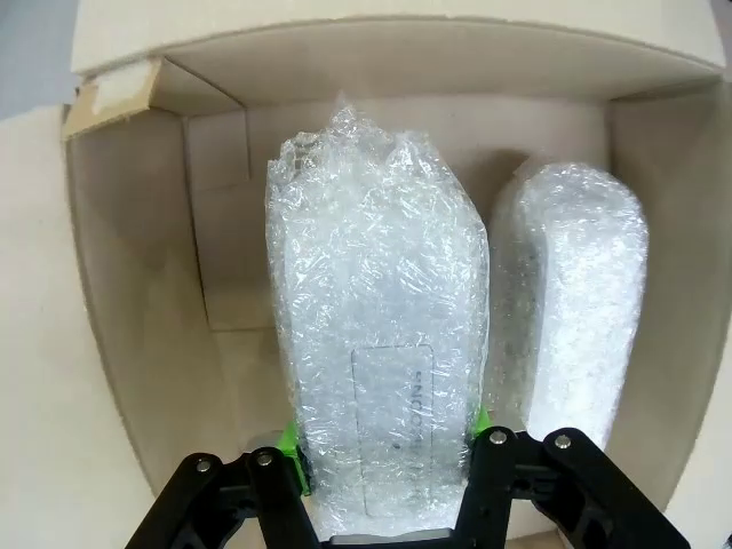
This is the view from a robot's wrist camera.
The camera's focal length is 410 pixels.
Compare the surface at [261, 55] with the surface at [573, 72]: which one is closer to the camera?
surface at [261, 55]
What is the depth value of the surface at [694, 484]? In millimetres, please.
153
Which of the surface at [675, 383] and the surface at [127, 45] is the camera farther from?
surface at [675, 383]
How far does the surface at [333, 518] lie from the point of view of this shot? In millimetres, please.
120
